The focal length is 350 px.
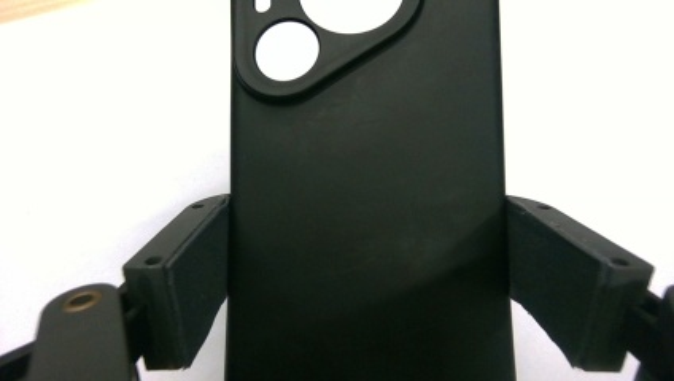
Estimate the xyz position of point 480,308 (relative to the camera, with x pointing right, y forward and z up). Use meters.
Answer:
(0.037, 0.086, -0.030)

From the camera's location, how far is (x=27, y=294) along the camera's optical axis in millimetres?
146

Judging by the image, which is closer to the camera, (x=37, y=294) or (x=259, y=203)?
(x=259, y=203)

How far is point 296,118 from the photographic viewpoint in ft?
0.267

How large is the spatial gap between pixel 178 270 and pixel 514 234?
78mm

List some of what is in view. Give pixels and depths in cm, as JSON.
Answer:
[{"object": "case", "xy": [366, 143], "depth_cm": 8.2}]

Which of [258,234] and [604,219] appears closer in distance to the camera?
[258,234]

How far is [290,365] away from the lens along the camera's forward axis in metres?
0.086

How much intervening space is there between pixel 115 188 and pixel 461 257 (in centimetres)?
16.7

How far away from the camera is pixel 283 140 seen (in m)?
0.081

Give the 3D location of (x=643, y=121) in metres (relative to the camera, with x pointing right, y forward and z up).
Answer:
(0.190, 0.210, 0.042)

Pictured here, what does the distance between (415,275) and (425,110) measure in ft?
0.133

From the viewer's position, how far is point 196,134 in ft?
0.623

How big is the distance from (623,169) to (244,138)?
0.708 feet

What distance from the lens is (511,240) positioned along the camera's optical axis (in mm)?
87

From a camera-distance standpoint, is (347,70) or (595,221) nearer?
(347,70)

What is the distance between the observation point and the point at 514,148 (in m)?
0.196

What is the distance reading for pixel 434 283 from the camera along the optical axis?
0.086 m
